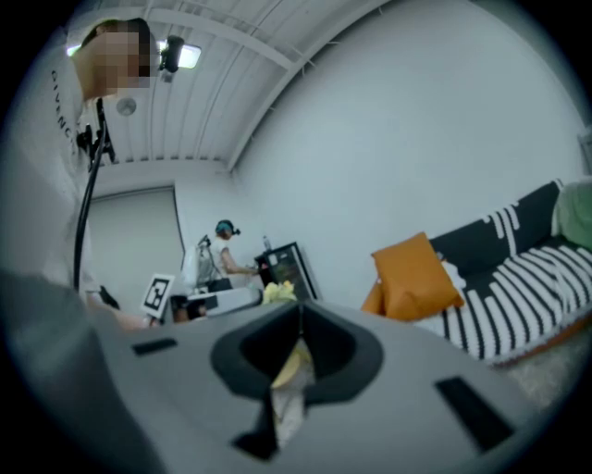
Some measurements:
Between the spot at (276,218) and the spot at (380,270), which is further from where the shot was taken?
spot at (276,218)
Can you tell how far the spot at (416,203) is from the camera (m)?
0.79
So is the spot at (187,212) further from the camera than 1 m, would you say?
yes
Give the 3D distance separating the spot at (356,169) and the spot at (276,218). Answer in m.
1.16
